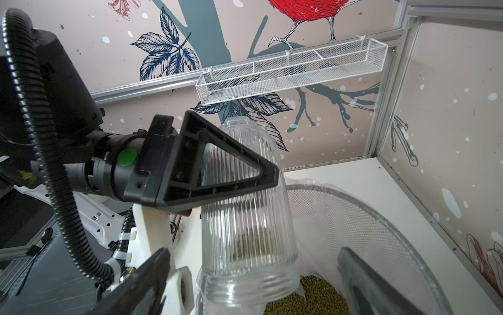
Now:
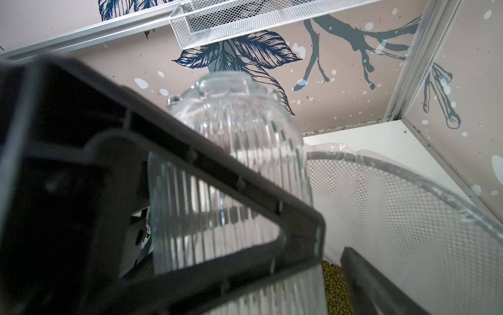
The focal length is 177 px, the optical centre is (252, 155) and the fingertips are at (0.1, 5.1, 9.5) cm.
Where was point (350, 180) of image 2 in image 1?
[321, 204]
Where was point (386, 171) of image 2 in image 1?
[340, 197]
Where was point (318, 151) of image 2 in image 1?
[299, 183]
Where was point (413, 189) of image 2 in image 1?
[356, 208]
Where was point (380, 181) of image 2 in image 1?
[338, 204]
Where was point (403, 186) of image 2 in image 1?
[350, 207]
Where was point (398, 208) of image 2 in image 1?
[351, 222]
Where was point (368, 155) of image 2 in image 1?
[329, 187]
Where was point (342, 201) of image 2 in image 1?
[319, 220]
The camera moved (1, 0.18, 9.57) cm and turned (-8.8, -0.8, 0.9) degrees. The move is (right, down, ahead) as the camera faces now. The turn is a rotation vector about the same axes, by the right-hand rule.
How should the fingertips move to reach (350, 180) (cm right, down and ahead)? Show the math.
In image 1: (321, 204)
Lens distortion: small
Corrected for the turn = (321, 204) rotated by (8.8, 0.8, -0.9) degrees = (322, 175)
Parallax in x = 322 - 350 = -28 px
Pixels from centre = 322 - 252 = 70 px
Depth = (focal length × move right - pixels from centre × move ahead) / parallax = (177 × 1 - 70 × 9.57) / (-28) = (177 - 669.9) / (-28) = -492.9 / (-28) = 17.6 cm
Right of the camera = (x - centre x) × depth / focal length = (350 - 252) × 17.6 / 177 = 9.7 cm
Down from the camera = (y - centre y) × depth / focal length = (180 - 155) × 17.6 / 177 = 2.5 cm
Offset = (right, down, depth) - fingertips = (9.7, 2.5, 17.6) - (0.1, 5.1, 9.5) = (9.6, -2.6, 8.1) cm
Would the fingertips close on that exact spot? no
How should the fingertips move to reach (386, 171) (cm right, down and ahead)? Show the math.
In image 1: (340, 197)
Lens distortion: small
Corrected for the turn = (340, 197) rotated by (8.8, 0.8, -0.9) degrees = (341, 168)
Parallax in x = 341 - 386 = -45 px
Pixels from centre = 341 - 252 = 89 px
Depth = (focal length × move right - pixels from centre × move ahead) / parallax = (177 × 1 - 89 × 9.57) / (-45) = (177 - 851.73) / (-45) = -674.73 / (-45) = 15.0 cm
Right of the camera ≈ 11.4 cm
Down from the camera ≈ 1.2 cm
Offset = (right, down, depth) - fingertips = (11.4, 1.2, 15.0) - (0.1, 5.1, 9.5) = (11.3, -3.9, 5.5) cm
Would the fingertips close on that exact spot? no
